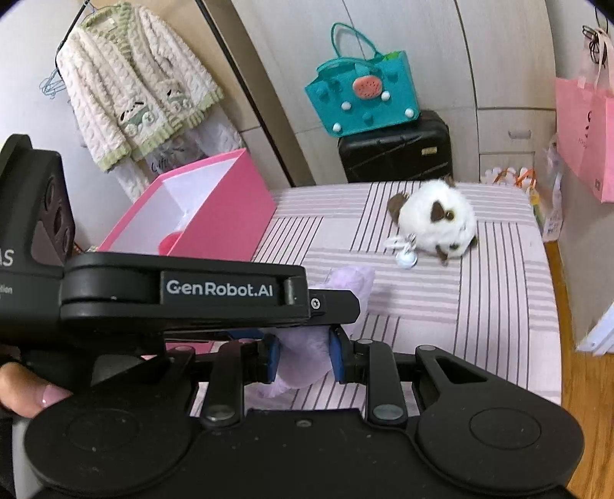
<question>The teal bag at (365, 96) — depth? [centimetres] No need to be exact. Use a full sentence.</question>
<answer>The z-distance from the camera to the teal bag at (365, 96) is 68 cm.</answer>
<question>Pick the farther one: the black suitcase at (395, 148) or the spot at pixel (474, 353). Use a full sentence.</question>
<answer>Between the black suitcase at (395, 148) and the spot at pixel (474, 353), the more distant from the lens is the black suitcase at (395, 148).</answer>
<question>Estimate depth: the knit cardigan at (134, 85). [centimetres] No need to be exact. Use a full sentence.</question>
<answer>Along the camera's viewing axis, the knit cardigan at (134, 85) is 73 cm out.</answer>
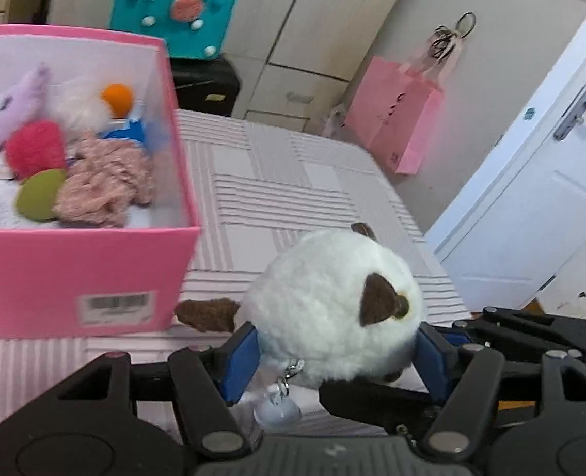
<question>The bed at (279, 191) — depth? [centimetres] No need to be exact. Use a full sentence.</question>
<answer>The z-distance from the camera to the bed at (279, 191) is 45 cm.</answer>
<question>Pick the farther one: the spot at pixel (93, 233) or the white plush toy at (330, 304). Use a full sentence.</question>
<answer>Between the spot at pixel (93, 233) and the white plush toy at (330, 304), the more distant from the lens is the spot at pixel (93, 233).</answer>
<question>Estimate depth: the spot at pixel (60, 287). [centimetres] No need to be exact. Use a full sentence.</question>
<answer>Along the camera's viewing axis, the spot at pixel (60, 287) is 19 cm out.</answer>
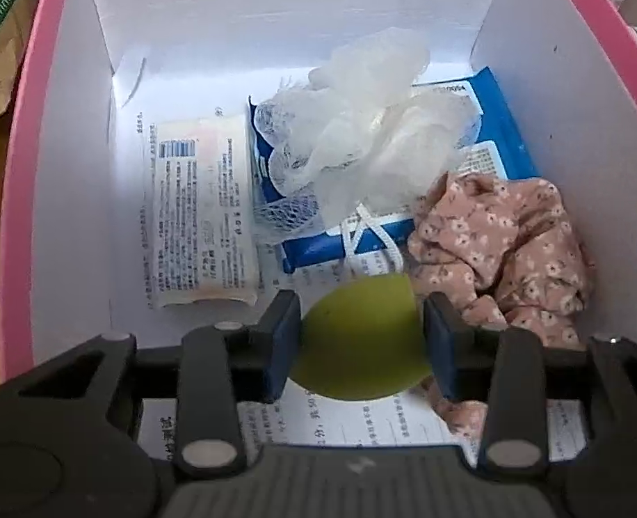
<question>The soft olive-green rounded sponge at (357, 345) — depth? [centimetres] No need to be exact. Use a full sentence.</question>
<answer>The z-distance from the camera to the soft olive-green rounded sponge at (357, 345) is 15 cm.</answer>
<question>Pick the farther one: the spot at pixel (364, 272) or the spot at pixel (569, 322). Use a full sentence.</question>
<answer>Between the spot at pixel (364, 272) and the spot at pixel (569, 322), the more distant from the lens is the spot at pixel (364, 272).</answer>
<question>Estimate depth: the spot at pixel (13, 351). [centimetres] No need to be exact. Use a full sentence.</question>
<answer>Along the camera's viewing axis, the spot at pixel (13, 351) is 10 cm out.</answer>
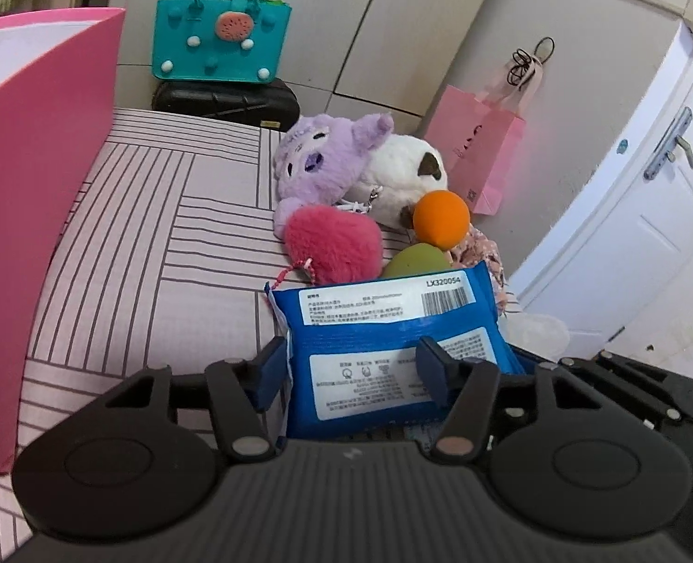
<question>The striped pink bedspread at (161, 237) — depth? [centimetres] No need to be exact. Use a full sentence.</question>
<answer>The z-distance from the camera to the striped pink bedspread at (161, 237) is 19 cm.</answer>
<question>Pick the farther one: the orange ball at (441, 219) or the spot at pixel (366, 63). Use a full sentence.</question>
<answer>Between the orange ball at (441, 219) and the spot at pixel (366, 63), the more distant from the lens is the spot at pixel (366, 63).</answer>
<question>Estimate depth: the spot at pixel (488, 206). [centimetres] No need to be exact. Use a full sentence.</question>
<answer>Along the camera's viewing axis, the spot at pixel (488, 206) is 79 cm out.</answer>
